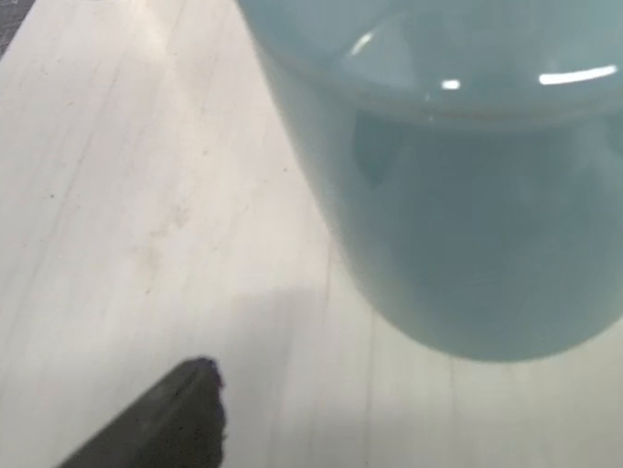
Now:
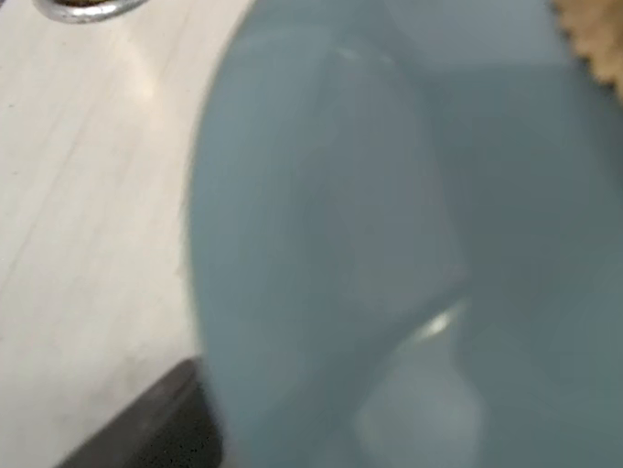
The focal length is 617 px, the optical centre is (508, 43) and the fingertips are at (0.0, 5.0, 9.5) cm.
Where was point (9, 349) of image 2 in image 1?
[85, 212]
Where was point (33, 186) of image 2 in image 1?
[86, 111]
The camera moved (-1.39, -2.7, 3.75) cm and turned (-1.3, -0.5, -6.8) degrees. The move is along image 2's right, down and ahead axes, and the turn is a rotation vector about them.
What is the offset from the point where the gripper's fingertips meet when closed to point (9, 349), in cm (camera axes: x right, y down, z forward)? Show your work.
Same point in image 1: (85, 212)
Lens distortion: small
Without the rotation = (85, 212) rotated by (1.3, 0.5, 6.8) degrees = (79, 146)
Disparity in y = 146 - 349 = -203 px
Pixels from centre = 146 - 43 = 103 px
Depth = (focal length * move down - pixels from centre * move ahead) / disparity = (617 * (-2.7) - 103 * 3.75) / (-203) = (-1665.9 - 386.25) / (-203) = -2052.15 / (-203) = 10.1 cm
Right of the camera ~ -8.2 cm
Down from the camera ~ 4.7 cm
Offset = (right, down, depth) - fingertips = (-8.2, 4.7, 10.1) - (0.0, 5.0, 9.5) = (-8.2, -0.3, 0.6) cm
Is that point where the fingertips would close? no
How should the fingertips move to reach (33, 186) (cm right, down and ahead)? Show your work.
Same point in image 1: (86, 111)
Lens distortion: small
Without the rotation = (86, 111) rotated by (1.3, 0.5, 6.8) degrees = (90, 47)
Disparity in y = 47 - 186 = -139 px
Pixels from centre = 47 - 43 = 4 px
Depth = (focal length * move down - pixels from centre * move ahead) / disparity = (617 * (-2.7) - 4 * 3.75) / (-139) = (-1665.9 - 15) / (-139) = -1680.9 / (-139) = 12.1 cm
Right of the camera ~ -9.4 cm
Down from the camera ~ 2.6 cm
Offset = (right, down, depth) - fingertips = (-9.4, 2.6, 12.1) - (0.0, 5.0, 9.5) = (-9.4, -2.4, 2.6) cm
Is that point where the fingertips would close? no
